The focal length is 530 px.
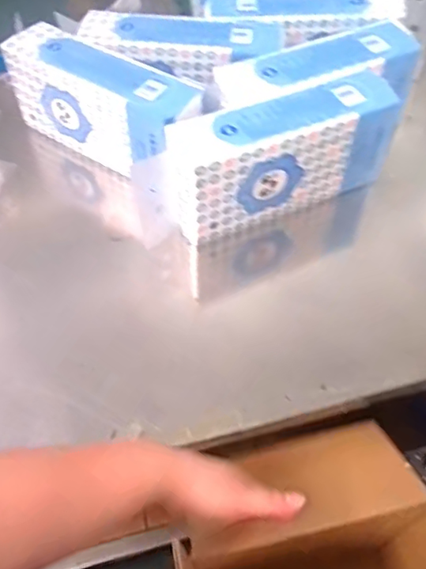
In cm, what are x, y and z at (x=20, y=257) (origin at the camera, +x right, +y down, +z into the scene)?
(-28.1, -4.0, 76.8)

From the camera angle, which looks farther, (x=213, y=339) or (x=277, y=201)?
(x=213, y=339)

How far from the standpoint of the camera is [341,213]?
864 mm

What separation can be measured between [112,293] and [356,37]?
21.22 inches

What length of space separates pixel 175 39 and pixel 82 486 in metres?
0.674

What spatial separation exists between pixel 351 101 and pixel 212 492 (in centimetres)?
52.7

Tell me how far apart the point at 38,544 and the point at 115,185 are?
23.43 inches

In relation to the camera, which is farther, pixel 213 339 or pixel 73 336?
pixel 213 339

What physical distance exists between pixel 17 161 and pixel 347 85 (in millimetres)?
567

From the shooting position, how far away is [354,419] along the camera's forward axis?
0.698 m

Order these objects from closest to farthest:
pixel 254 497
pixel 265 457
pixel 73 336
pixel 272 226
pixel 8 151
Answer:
1. pixel 254 497
2. pixel 265 457
3. pixel 73 336
4. pixel 272 226
5. pixel 8 151

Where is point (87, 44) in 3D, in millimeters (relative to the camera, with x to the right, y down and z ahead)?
(-195, -371, 790)

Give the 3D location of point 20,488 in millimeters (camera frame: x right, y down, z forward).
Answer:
(-136, 143, 386)

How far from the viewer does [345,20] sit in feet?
2.717

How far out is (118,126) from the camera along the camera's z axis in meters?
0.755

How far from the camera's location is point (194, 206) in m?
0.707

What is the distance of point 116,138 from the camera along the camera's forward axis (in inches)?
30.60

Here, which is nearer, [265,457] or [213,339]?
[265,457]

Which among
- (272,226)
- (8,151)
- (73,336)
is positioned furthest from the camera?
(8,151)

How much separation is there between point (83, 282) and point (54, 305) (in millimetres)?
51

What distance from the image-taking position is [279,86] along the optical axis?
0.737 meters

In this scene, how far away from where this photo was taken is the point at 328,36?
0.812 m

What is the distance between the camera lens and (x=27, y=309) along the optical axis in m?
0.746
